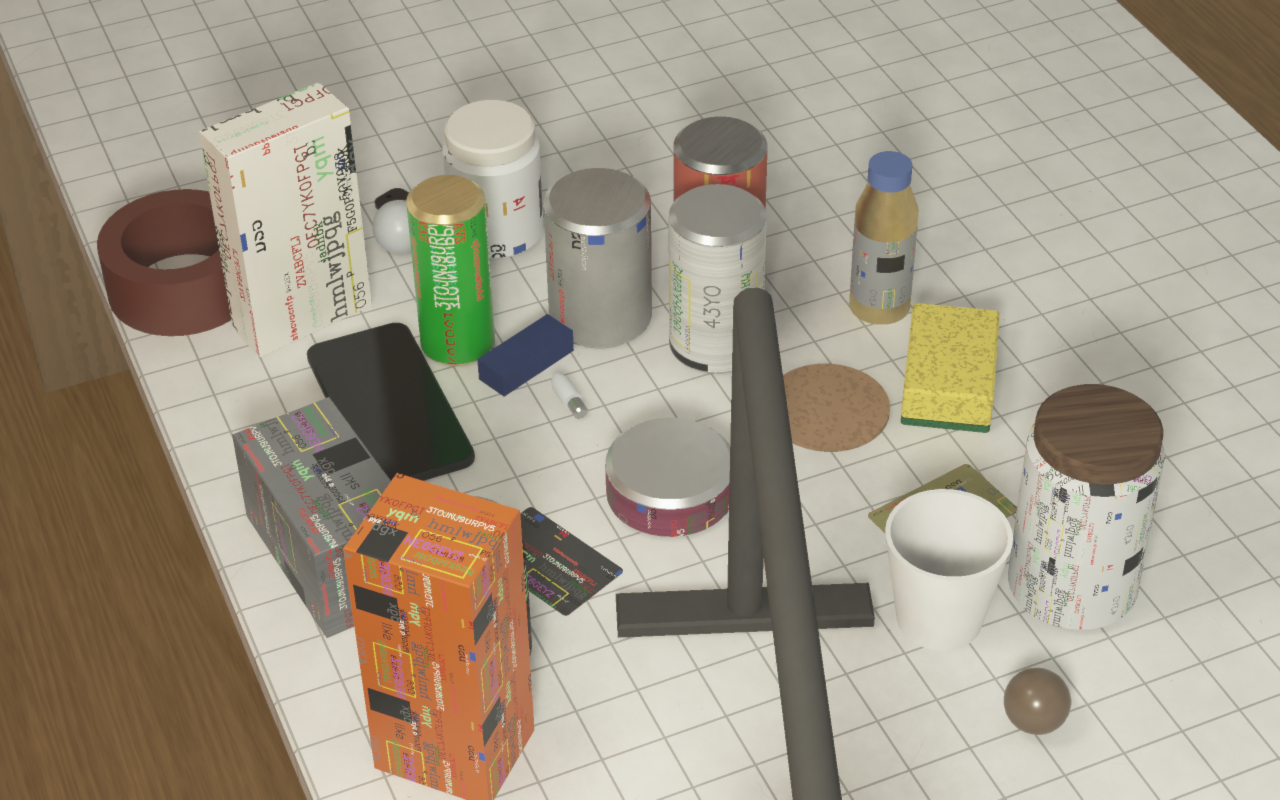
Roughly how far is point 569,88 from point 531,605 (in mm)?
565

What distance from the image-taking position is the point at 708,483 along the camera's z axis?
148.5 centimetres

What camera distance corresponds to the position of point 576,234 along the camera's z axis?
156.4 cm

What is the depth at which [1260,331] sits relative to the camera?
1642mm

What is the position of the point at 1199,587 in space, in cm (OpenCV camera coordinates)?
(35.5, 11.9, 146.1)

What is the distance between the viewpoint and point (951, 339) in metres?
1.59

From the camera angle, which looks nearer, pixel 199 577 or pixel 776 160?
pixel 776 160

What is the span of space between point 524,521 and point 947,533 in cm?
27.7

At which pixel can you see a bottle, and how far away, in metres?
[884, 241], 1.600 metres

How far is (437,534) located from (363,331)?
0.43 meters

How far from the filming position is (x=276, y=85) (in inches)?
73.98

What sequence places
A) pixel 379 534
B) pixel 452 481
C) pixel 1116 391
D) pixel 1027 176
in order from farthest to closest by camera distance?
pixel 1027 176 → pixel 452 481 → pixel 1116 391 → pixel 379 534

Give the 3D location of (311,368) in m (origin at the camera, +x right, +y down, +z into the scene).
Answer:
(-0.231, -0.022, 1.620)

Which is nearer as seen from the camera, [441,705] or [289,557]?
[441,705]

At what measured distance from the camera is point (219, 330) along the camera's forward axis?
5.430ft

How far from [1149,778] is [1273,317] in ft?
1.45

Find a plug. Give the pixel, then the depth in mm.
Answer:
(569, 395), 1580 mm

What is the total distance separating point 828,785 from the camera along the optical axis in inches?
39.98

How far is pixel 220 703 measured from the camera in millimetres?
2288
